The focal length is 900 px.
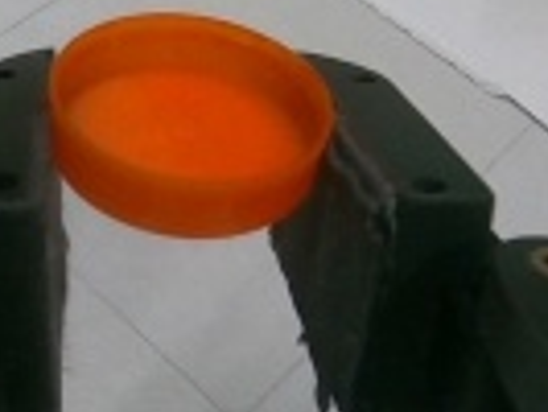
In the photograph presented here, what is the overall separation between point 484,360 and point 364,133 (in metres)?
0.025

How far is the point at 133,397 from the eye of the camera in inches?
5.78

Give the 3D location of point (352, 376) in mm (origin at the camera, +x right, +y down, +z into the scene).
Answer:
(7, 17, 90)

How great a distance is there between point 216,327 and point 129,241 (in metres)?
0.023

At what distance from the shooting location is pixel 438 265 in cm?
8.4

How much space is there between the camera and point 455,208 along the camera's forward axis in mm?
83

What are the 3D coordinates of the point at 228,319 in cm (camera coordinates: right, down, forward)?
(-0.8, 2.0, 15.8)

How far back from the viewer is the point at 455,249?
8.4cm

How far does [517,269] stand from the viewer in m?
0.079

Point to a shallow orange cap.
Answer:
(187, 125)

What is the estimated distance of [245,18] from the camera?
0.200 m

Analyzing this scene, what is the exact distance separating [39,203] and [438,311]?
0.125 feet

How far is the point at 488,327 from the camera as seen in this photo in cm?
7.9

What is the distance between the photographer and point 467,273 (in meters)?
0.085
